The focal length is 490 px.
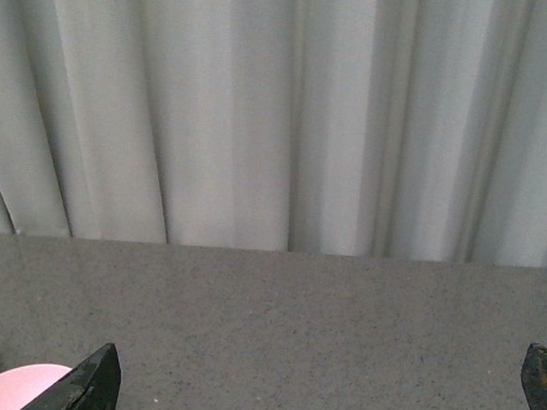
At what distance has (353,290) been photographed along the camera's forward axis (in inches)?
23.75

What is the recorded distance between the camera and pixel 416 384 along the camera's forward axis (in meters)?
0.465

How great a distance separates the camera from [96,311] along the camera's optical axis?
0.561 m

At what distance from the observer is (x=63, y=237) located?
710mm

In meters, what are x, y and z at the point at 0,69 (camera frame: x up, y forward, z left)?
(0.156, 0.579, 0.316)

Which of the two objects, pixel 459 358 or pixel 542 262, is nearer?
pixel 459 358

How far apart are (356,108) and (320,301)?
235 mm

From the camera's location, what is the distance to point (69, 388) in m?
0.080

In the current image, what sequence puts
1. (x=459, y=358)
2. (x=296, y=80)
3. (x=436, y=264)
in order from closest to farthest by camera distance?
(x=459, y=358) < (x=296, y=80) < (x=436, y=264)

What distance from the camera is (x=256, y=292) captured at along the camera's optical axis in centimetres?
59.7

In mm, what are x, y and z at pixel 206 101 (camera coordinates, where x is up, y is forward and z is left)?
(122, 599, 80)

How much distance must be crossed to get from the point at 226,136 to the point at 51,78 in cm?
22.6

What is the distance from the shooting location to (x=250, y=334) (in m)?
0.529

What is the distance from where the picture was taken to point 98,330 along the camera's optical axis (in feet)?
1.748

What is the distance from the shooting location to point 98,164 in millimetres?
636

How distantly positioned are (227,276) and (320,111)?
0.237m

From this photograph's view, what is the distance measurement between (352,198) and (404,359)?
0.233m

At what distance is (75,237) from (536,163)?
0.634 meters

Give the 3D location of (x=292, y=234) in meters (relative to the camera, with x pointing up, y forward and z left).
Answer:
(-0.043, 0.717, -0.027)

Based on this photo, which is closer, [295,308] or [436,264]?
[295,308]

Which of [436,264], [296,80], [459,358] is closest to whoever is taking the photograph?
[459,358]

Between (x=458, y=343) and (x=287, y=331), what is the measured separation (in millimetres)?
185

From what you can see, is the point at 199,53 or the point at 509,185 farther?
the point at 509,185
